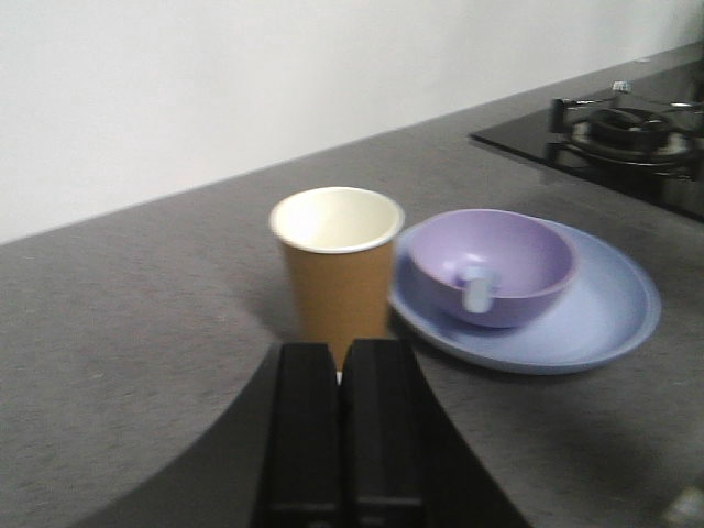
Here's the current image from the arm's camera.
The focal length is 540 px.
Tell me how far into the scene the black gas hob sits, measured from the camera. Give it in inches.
27.2 in

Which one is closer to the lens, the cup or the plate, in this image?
the cup

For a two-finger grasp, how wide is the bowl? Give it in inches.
5.0 in

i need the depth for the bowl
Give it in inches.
20.2 in

